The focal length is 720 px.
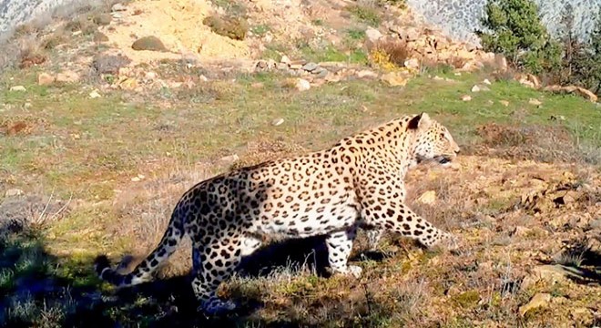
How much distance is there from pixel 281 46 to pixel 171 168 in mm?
18220

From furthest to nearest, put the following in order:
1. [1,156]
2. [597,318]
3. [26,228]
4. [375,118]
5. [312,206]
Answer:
[375,118], [1,156], [26,228], [312,206], [597,318]

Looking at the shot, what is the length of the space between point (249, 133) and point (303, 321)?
1504 cm

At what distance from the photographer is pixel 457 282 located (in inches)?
278

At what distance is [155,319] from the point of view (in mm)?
7625

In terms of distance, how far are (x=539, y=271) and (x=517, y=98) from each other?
816 inches

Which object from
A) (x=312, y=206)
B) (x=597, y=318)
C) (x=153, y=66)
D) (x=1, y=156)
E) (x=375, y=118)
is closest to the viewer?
(x=597, y=318)

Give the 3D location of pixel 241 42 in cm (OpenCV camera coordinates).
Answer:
(-281, -581, 3441)

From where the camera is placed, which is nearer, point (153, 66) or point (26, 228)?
point (26, 228)

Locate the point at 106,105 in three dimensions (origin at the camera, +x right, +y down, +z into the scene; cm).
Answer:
(-667, -202, 2483)

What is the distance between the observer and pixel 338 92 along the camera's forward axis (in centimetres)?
2681

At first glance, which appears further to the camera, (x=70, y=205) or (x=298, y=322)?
(x=70, y=205)

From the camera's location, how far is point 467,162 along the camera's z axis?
15250 mm

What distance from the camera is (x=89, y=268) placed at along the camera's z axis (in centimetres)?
1021

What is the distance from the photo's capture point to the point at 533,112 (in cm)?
2414

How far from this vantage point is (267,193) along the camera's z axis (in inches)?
294

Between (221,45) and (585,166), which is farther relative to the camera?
(221,45)

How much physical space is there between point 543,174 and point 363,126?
929 cm

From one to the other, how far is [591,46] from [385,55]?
17.7 m

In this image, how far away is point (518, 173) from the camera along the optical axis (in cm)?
1302

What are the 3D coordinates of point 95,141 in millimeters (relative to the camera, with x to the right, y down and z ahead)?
(-5894, -640, 20672)

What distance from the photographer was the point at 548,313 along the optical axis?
607cm

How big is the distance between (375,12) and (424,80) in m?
13.1
